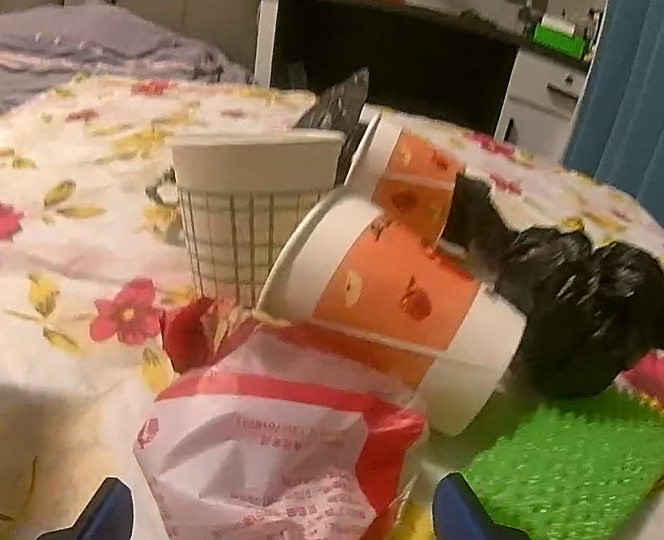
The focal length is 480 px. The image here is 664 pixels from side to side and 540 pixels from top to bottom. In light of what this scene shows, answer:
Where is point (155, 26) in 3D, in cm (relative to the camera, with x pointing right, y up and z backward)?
(-57.2, 88.2, -143.4)

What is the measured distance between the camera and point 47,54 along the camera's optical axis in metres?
1.273

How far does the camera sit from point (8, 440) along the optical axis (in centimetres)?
13.4

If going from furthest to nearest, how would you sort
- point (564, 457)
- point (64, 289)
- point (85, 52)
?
1. point (85, 52)
2. point (64, 289)
3. point (564, 457)

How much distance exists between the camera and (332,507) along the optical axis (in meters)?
0.113

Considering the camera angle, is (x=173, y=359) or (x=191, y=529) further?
(x=173, y=359)

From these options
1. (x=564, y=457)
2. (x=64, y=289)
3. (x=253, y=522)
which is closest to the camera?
(x=253, y=522)

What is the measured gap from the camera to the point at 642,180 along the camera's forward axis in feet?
2.660

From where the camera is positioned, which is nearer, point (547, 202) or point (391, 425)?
point (391, 425)

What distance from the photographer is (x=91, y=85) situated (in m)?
0.570

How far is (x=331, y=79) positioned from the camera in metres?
1.565

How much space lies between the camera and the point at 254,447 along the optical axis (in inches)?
4.48

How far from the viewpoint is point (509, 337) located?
0.488 feet

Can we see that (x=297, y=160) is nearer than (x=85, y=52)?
Yes

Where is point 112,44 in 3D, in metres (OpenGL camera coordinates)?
(-0.684, 0.789, -1.344)

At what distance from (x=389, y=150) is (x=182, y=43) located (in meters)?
1.422

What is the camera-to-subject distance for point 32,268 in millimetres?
218

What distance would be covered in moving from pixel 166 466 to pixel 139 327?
0.101m

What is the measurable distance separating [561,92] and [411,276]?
1.320 metres

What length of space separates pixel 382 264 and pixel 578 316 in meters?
0.071

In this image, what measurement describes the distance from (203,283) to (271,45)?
51.44 inches

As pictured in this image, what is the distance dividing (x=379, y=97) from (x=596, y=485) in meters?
1.553

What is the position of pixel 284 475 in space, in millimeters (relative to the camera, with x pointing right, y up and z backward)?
(-12, -53, -115)
